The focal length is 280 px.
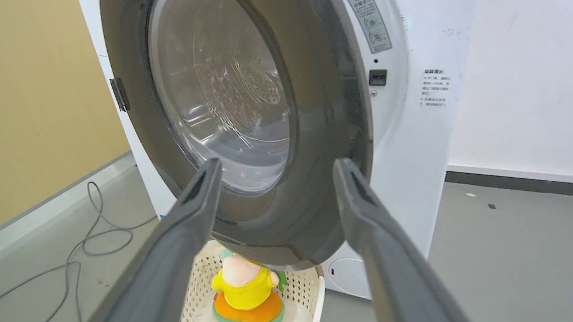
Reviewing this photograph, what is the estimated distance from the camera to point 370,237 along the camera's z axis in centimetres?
8.1

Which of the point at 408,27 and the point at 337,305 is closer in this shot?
the point at 408,27

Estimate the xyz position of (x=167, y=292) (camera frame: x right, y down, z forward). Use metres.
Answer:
(-0.027, 0.030, 0.064)

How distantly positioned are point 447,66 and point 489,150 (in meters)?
0.641

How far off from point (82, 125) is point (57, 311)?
0.647 meters

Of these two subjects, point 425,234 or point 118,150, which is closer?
point 425,234

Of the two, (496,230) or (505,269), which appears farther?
(496,230)

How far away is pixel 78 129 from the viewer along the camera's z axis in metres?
0.983

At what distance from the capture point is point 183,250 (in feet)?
0.243

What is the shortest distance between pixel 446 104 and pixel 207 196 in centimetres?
34.9

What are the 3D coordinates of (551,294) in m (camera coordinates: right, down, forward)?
(0.541, 0.273, 0.579)

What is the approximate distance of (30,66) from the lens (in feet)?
2.677

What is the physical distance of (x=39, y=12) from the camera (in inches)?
31.90

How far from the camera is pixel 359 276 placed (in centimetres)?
55.1

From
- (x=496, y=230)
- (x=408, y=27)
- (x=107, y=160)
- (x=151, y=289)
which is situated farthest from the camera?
(x=107, y=160)

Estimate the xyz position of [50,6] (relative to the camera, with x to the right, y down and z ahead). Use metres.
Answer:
(-0.769, -0.504, 0.835)

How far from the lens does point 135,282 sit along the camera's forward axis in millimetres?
61

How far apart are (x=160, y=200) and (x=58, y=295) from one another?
370 mm

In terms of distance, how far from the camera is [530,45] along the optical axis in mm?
676

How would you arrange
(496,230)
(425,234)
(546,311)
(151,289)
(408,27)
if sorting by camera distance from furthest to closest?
(496,230)
(546,311)
(425,234)
(408,27)
(151,289)

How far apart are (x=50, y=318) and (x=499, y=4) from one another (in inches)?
50.97

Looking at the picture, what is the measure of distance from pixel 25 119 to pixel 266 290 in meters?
0.925

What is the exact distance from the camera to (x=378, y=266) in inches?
2.88
